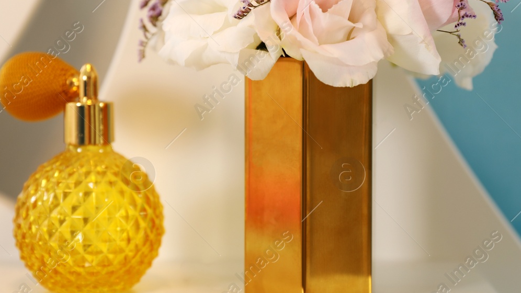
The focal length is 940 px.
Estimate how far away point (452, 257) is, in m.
0.672
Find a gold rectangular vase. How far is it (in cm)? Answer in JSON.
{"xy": [307, 191], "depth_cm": 54.8}
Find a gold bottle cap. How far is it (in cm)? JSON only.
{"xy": [88, 114], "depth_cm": 59.5}
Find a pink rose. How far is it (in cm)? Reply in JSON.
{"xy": [329, 23], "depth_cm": 50.4}
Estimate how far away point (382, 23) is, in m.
0.523
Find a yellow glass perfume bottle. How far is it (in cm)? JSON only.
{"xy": [84, 200], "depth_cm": 57.8}
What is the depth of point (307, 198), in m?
0.548
